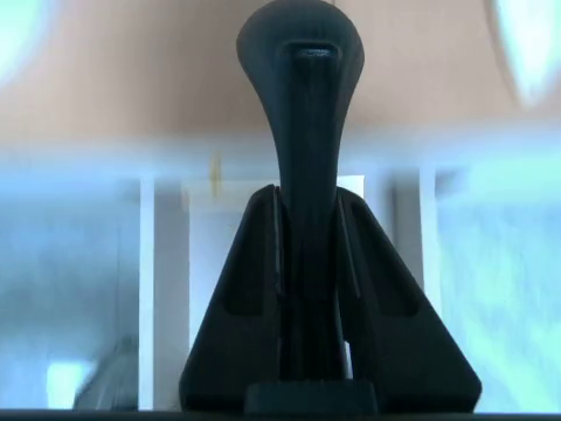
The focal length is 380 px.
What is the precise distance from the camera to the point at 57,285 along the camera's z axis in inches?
39.55

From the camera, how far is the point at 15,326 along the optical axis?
3.302 ft

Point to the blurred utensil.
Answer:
[538, 34]

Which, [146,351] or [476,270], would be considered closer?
[146,351]

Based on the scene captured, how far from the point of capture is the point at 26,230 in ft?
3.360

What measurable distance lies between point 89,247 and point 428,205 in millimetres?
885

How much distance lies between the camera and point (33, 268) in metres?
1.017

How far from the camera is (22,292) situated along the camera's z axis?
3.329 ft

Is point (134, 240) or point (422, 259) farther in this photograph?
point (134, 240)

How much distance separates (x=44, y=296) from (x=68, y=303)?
0.234ft

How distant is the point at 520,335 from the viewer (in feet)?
2.820

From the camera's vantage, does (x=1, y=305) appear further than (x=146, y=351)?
Yes

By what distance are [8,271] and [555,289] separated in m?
1.373

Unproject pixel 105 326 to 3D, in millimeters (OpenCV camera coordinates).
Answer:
(-449, 299, 974)

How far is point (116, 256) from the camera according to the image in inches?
39.06

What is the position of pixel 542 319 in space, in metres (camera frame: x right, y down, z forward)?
(0.590, 0.246, 0.859)

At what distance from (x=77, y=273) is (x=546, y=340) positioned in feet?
3.763

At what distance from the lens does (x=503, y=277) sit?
88.4 centimetres
